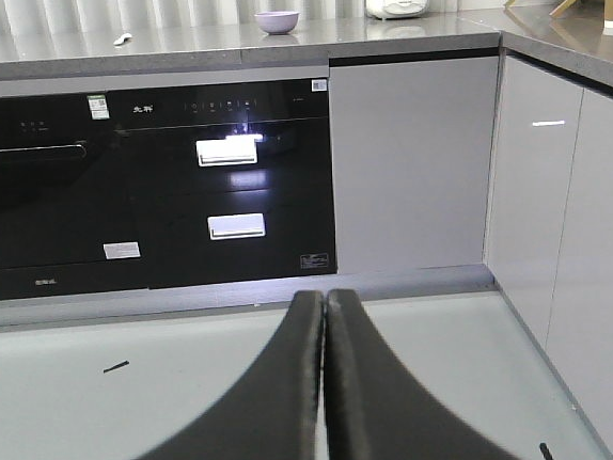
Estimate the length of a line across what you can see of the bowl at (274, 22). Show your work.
Actual size ≈ 11.5 cm
Edges: (257, 22), (297, 22)
Size in pixels = 297 - 257 = 40 px
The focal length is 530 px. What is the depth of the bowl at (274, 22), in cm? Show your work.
Distance = focal length × actual size / size in pixels = 530 × 11.5 / 40 = 152.4 cm
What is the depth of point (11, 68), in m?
1.353
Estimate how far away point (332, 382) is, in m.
0.096
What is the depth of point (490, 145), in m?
1.526
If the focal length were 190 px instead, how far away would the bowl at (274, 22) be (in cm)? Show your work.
Distance = focal length × actual size / size in pixels = 190 × 11.5 / 40 = 54.6 cm
